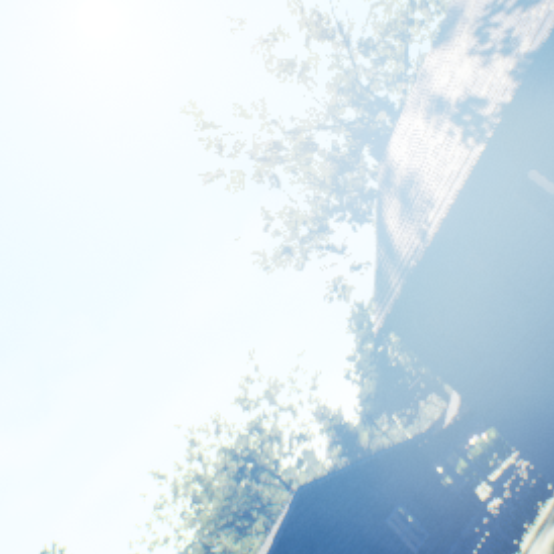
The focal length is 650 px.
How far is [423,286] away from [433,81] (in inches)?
232

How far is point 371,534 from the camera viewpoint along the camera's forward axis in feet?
89.3

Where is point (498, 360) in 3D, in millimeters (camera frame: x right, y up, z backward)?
(5396, -1856, -15716)

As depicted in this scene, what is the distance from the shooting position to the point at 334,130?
33.0 metres

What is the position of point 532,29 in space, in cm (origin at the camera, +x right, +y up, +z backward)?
(486, 468, -1112)

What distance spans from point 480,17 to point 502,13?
1564mm

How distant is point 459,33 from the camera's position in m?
15.8

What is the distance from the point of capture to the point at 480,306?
15.3 m

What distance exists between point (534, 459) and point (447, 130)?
329 inches

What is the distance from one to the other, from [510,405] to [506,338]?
6.44ft

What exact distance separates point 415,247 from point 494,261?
2316 millimetres

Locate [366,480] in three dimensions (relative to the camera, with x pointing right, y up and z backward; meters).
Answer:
(3.92, -7.90, -28.39)

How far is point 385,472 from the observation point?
2873 centimetres

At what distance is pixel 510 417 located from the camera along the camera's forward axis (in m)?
16.4

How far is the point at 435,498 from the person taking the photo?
28.5 metres

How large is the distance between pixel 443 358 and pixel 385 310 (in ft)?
6.46

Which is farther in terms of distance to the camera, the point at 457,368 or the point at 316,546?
the point at 316,546

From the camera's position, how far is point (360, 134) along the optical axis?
29.8 meters

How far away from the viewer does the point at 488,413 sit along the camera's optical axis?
1690cm
